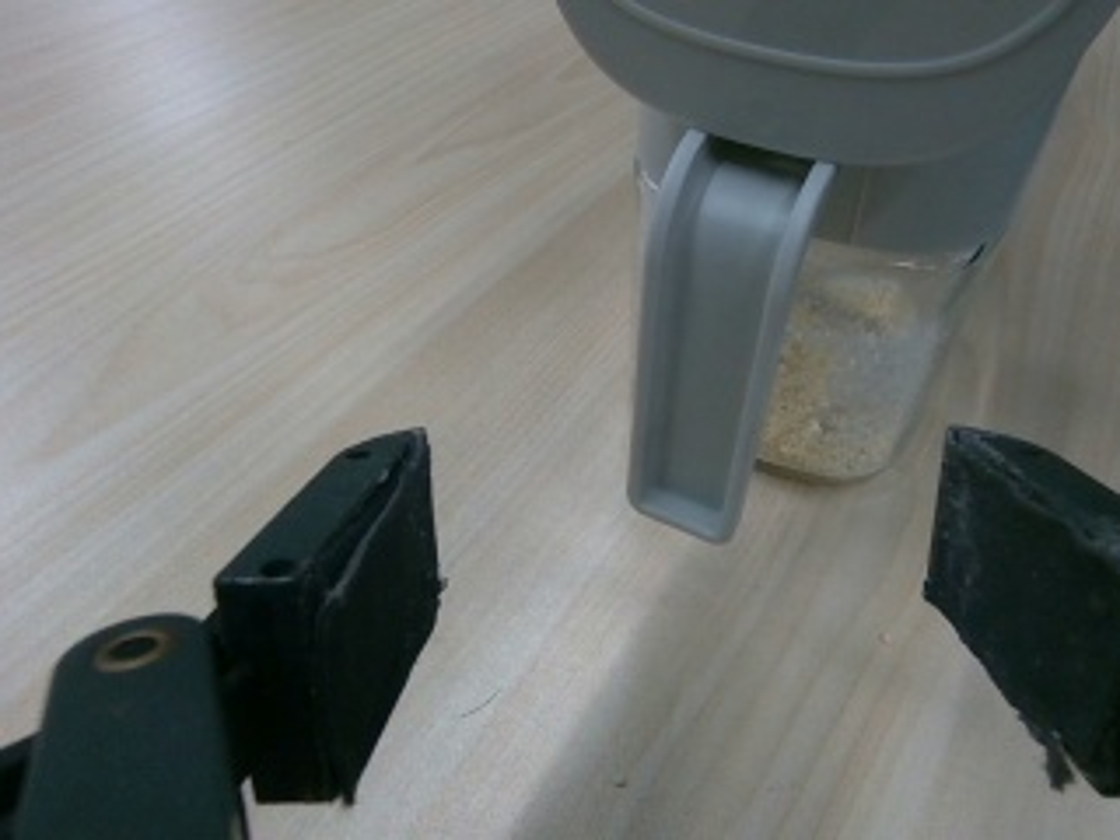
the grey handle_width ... 0.021 m
